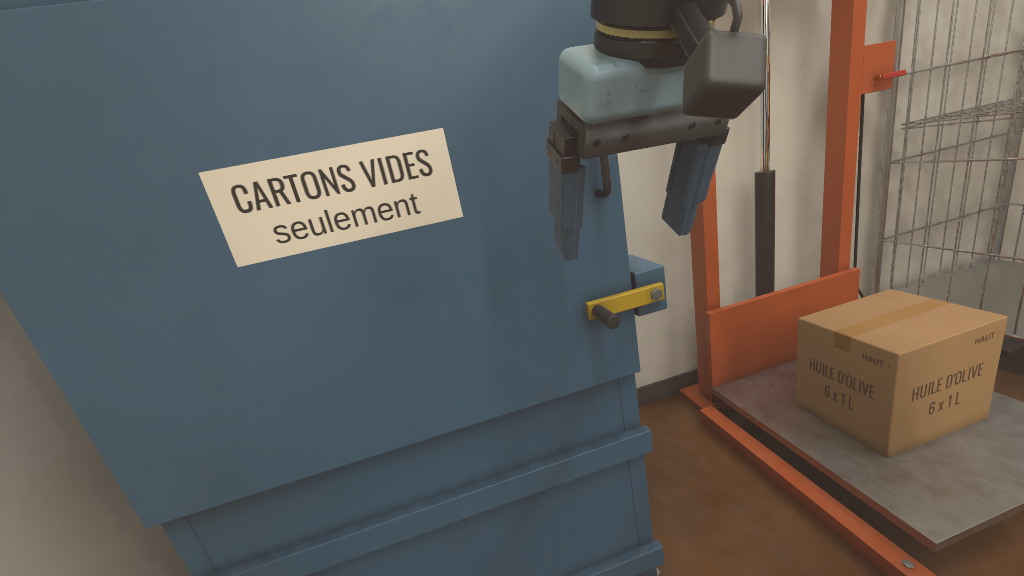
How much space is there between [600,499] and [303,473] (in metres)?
0.550

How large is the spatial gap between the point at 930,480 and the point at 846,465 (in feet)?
0.501

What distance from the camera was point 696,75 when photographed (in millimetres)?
158

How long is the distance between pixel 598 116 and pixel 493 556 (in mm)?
836

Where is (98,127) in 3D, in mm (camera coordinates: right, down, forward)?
(-465, -180, 456)

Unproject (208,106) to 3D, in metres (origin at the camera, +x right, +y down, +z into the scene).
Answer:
(-0.355, -0.212, 0.475)

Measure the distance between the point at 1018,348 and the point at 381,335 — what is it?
1.771m

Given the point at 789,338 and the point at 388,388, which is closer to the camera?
the point at 388,388

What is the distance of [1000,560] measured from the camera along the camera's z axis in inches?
34.25

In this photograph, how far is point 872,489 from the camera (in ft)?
3.131

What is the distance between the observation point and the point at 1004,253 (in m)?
1.871

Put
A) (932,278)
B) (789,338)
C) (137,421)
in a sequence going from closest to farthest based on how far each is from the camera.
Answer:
(137,421)
(789,338)
(932,278)

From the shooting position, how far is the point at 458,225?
1.902ft

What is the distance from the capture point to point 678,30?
18.3 cm

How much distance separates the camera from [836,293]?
4.748 ft

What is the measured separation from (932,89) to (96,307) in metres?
2.470

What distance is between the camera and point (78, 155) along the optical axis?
45.8cm

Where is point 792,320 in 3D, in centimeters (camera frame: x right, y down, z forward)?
(98.8, 11.5, 143.0)

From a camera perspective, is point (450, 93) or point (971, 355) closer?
point (450, 93)

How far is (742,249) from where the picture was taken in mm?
1517

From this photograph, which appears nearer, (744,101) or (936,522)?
(744,101)

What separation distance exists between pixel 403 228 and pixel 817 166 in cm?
163.0

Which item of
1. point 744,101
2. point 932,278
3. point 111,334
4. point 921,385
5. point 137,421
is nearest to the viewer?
point 744,101
